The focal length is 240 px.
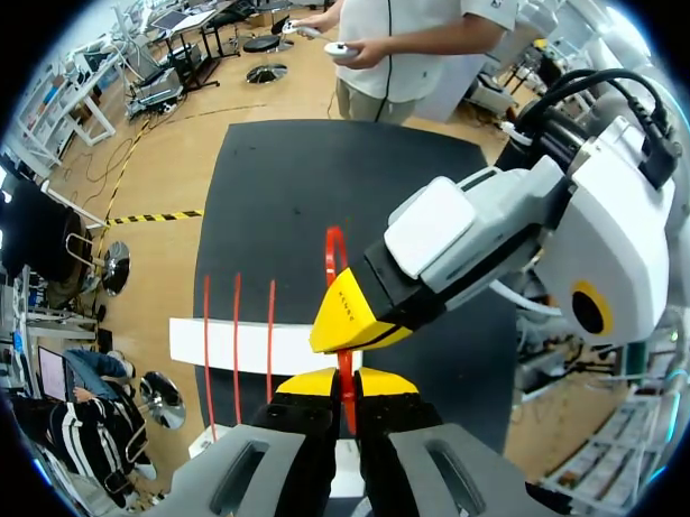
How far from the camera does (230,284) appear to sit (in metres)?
0.40

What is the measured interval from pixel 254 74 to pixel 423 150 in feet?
6.46

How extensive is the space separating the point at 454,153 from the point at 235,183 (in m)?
0.54

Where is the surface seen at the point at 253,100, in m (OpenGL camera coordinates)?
(-0.733, 1.258, -1.478)

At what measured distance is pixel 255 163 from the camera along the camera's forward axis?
460 mm

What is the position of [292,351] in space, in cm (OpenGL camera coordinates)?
(-6.8, -11.8, -28.1)

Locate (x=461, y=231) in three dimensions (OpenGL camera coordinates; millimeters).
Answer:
(35, 8, -65)

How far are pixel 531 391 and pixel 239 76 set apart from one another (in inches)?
124.56

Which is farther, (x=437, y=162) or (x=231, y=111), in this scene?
(x=231, y=111)

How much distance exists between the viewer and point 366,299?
0.09m

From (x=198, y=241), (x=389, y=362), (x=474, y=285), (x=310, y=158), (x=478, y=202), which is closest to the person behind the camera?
(x=478, y=202)

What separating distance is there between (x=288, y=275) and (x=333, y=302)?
1.068 feet

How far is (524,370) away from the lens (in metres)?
0.84

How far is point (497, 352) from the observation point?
1.371ft

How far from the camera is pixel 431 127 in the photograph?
1.57 m

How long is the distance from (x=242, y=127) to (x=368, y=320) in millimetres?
589

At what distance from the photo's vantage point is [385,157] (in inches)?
19.55

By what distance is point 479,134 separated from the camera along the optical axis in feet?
5.36

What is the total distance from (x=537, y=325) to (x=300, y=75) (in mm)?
2506

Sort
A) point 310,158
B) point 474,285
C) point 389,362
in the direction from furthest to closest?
point 310,158, point 389,362, point 474,285

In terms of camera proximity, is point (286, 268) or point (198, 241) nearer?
point (286, 268)

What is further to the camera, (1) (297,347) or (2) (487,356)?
(2) (487,356)

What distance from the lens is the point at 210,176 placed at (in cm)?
128.2
